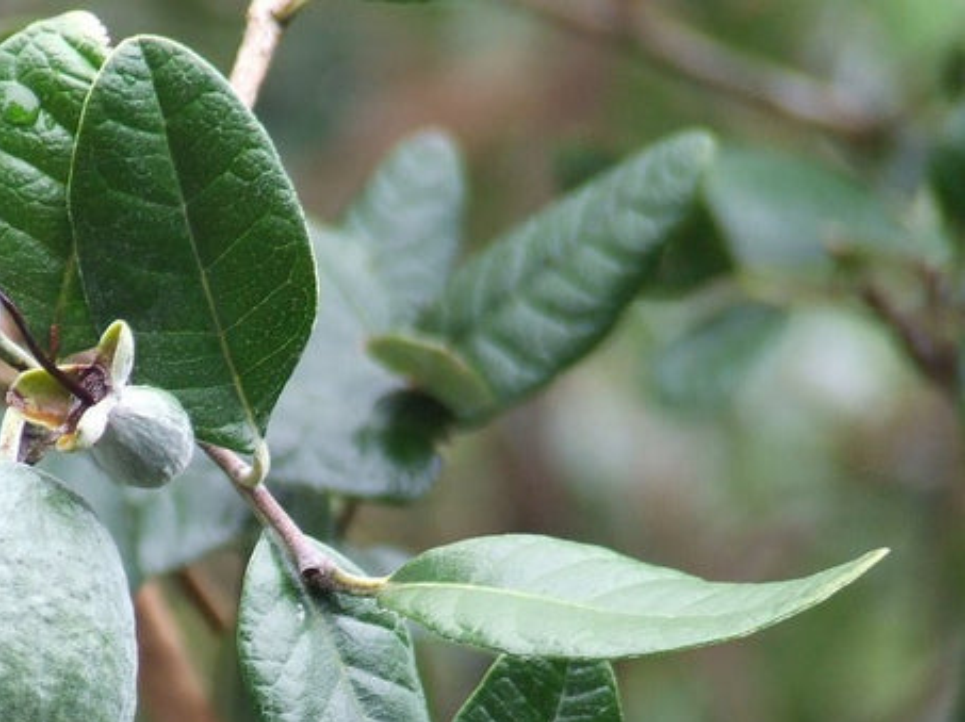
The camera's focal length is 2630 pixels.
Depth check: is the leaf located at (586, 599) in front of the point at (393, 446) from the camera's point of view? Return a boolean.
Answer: true
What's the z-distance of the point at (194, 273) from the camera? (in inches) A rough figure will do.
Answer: 13 in
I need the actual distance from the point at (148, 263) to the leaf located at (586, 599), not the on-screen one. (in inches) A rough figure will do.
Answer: 3 in
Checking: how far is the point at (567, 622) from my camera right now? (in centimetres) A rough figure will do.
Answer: 30 cm
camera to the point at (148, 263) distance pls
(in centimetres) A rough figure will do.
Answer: 32 cm
